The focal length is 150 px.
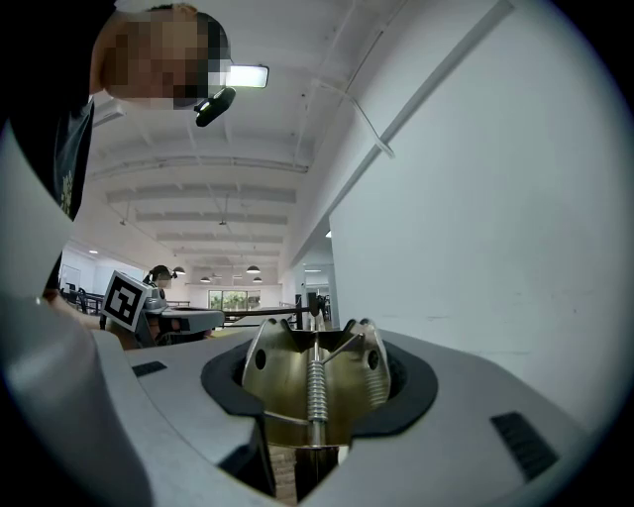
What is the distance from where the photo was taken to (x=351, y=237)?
130.3 centimetres

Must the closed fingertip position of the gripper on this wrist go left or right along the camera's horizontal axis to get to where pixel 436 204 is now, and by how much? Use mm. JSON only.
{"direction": "right", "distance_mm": 558}

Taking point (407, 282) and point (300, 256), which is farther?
point (300, 256)

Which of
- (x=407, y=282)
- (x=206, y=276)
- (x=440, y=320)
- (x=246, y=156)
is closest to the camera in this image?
(x=440, y=320)

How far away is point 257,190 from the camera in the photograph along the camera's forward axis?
329.4 centimetres

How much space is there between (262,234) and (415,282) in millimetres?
5333

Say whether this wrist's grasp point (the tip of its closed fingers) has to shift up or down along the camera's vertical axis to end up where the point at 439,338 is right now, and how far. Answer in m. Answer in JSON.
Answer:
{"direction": "down", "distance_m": 0.339}

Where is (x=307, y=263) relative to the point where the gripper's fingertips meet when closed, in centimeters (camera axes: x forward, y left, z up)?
(507.9, 38.9, -35.8)

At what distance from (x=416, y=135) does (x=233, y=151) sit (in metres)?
2.458

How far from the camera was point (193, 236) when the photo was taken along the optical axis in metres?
4.583

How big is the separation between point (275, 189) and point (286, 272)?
2.750 metres

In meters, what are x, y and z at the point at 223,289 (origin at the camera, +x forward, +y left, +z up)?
(5.023, 3.631, -1.426)

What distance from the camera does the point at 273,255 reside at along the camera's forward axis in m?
5.613

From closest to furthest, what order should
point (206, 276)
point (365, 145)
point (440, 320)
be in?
point (440, 320) → point (365, 145) → point (206, 276)

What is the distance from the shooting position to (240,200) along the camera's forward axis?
3.333 m

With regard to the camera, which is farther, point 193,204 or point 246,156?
point 193,204

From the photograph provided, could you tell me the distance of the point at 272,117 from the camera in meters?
1.620

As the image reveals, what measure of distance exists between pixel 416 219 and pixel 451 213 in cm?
18.9

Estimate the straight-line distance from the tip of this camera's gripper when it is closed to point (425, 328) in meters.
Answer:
0.787

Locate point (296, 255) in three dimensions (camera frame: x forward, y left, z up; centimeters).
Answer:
(348.1, 52.3, -8.9)

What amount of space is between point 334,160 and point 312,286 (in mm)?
4563

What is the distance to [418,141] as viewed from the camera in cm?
61.5

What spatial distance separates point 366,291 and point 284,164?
2.400m

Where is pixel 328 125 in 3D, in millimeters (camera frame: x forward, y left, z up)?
(1652, -128, 1714)

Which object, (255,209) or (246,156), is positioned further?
(255,209)

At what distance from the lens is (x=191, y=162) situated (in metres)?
1.810

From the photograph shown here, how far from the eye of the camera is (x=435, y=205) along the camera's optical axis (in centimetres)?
58.2
